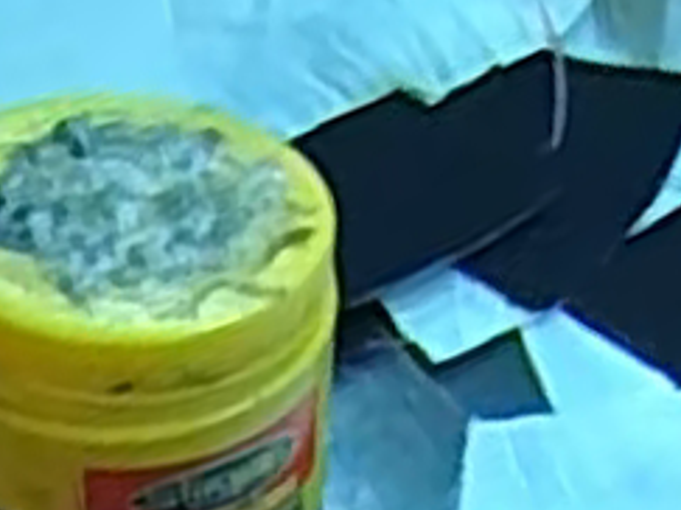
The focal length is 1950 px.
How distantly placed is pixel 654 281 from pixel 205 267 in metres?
0.181

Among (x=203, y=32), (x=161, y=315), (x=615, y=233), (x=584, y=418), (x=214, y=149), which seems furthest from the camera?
(x=203, y=32)

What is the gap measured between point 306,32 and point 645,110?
10.7cm

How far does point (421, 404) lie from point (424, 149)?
93 mm

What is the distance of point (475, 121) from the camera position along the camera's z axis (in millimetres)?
587

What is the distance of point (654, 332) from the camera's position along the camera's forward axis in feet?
1.775

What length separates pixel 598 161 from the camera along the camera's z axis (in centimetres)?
57.7

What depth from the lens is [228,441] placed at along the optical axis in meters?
0.421

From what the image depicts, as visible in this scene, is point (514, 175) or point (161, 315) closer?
point (161, 315)

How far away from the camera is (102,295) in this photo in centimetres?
40.8

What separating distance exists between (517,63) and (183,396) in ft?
0.757

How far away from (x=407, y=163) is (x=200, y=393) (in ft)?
0.589

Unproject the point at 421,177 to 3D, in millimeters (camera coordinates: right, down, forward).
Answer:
(24, -22, 568)

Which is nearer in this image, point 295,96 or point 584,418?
point 584,418

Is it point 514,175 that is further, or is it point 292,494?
point 514,175

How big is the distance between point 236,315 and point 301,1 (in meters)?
0.230

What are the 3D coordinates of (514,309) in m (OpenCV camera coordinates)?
(0.048, 0.015, 0.539)

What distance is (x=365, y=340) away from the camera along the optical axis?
527 mm

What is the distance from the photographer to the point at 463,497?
0.482 metres

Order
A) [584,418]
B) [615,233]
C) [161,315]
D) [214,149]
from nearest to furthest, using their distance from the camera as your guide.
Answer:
1. [161,315]
2. [214,149]
3. [584,418]
4. [615,233]

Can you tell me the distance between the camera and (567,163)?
1.890ft

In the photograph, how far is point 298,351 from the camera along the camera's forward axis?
0.420 meters

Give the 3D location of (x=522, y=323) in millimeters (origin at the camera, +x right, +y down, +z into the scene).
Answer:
(50, 19, 536)
